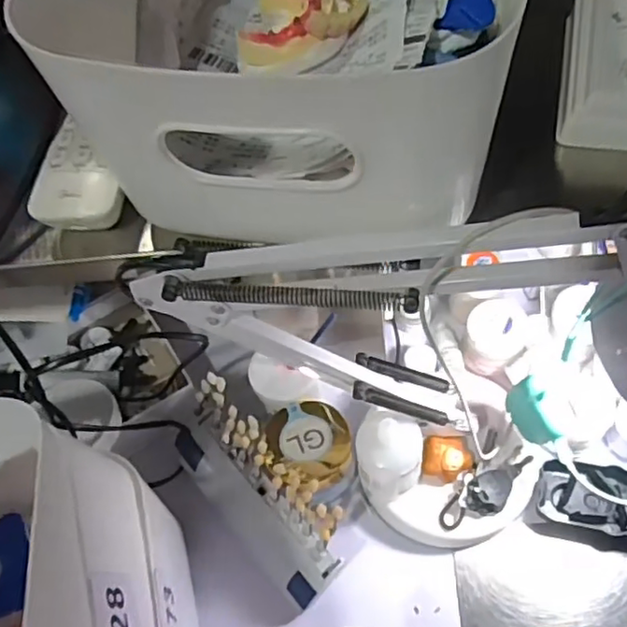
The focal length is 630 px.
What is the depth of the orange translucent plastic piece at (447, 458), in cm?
48.6
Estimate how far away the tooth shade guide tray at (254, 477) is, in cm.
48.5
